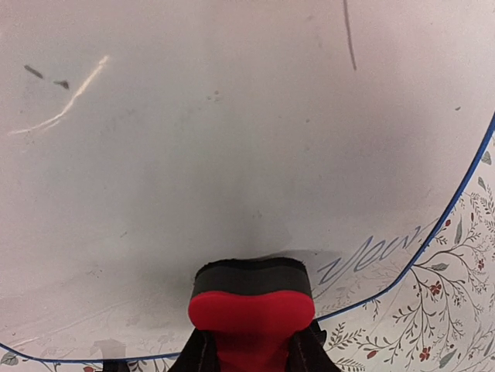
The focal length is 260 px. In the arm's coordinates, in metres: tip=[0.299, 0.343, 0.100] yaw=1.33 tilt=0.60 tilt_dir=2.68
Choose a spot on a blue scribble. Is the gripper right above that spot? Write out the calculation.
Blue scribble: pixel (371, 254)
Spot straight below the gripper: (252, 319)
Offset right in the picture ≈ 0.059 m
Offset up in the picture ≈ 0.021 m
Picture right, in the arm's axes = (cos(yaw), sin(yaw)) = (cos(1.33), sin(1.33)) = (0.238, 0.971)
Picture up, in the arm's axes = (-sin(yaw), cos(yaw)) = (-0.971, 0.238)
Move = offset right × picture right + offset up × picture up = 0.059 × (0.238, 0.971) + 0.021 × (-0.971, 0.238) = (-0.006, 0.062) m
New position = tip + move = (0.299, 0.343) + (-0.006, 0.062) = (0.293, 0.405) m
Length of the move = √((-0.006)² + 0.062²) = 0.062 m
Lined up (within 0.02 m)? 0.062 ≥ 0.02, so no
